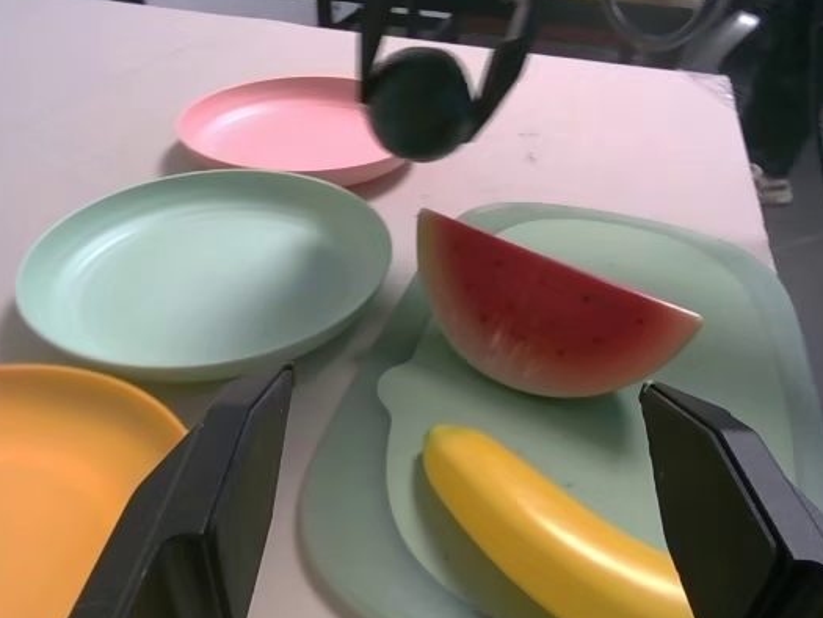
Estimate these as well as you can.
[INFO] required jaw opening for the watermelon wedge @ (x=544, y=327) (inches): 2.5
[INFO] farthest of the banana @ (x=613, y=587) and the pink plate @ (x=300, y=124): pink plate
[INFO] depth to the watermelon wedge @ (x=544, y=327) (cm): 27.6
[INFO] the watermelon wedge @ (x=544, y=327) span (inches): 4.5
